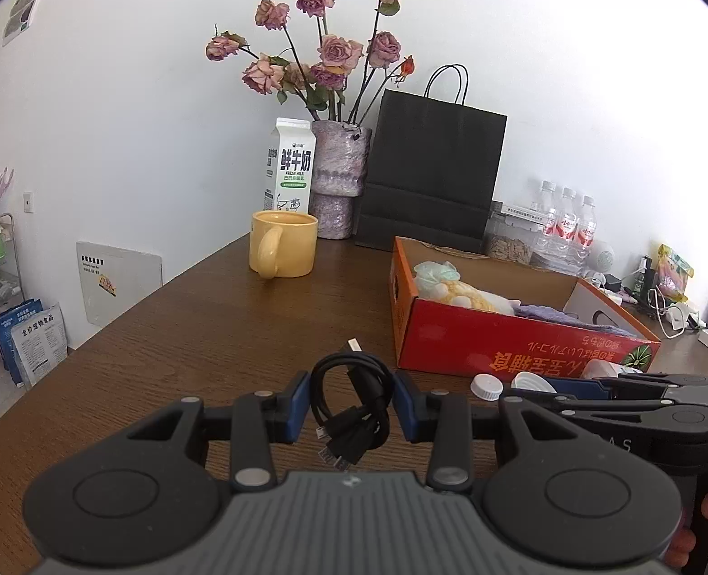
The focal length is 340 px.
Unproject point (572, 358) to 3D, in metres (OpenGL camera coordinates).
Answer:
(0.220, -0.070, -0.282)

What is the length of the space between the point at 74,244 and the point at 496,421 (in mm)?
1336

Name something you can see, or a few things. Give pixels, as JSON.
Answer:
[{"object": "coiled black USB cable", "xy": [354, 409]}]

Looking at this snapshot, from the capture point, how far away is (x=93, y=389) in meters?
0.19

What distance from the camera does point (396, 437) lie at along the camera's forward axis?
220mm

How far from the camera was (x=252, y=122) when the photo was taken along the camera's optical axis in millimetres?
720

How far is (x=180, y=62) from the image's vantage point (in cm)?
67.0

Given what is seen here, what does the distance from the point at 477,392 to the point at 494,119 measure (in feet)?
1.76

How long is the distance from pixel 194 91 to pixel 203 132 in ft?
0.41

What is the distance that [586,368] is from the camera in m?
0.28

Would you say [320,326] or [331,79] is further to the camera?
[331,79]

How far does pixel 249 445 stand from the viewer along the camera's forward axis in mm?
69

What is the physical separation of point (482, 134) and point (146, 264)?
957 mm

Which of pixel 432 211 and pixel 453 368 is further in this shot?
pixel 432 211

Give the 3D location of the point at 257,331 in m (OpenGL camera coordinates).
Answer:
(-0.095, -0.043, -0.322)

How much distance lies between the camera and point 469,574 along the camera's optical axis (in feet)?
0.11

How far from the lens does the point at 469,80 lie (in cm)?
63.5

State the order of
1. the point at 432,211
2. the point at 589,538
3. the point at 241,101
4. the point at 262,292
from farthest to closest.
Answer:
the point at 241,101 > the point at 432,211 > the point at 262,292 > the point at 589,538
